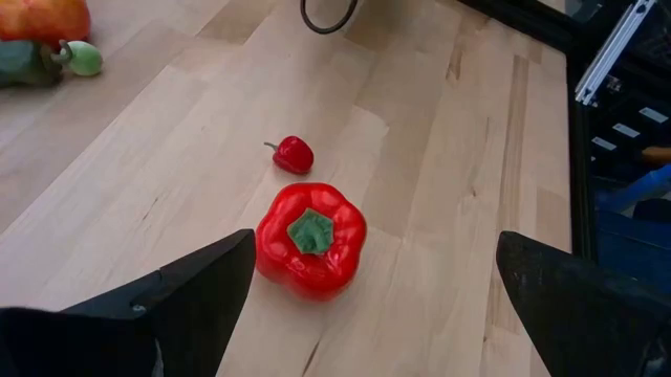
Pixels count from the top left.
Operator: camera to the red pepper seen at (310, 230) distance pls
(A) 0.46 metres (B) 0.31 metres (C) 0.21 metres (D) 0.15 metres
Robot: (C)
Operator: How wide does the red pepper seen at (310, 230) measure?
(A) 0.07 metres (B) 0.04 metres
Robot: (A)
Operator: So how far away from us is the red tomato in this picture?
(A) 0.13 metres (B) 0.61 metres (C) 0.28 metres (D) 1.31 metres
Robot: (C)
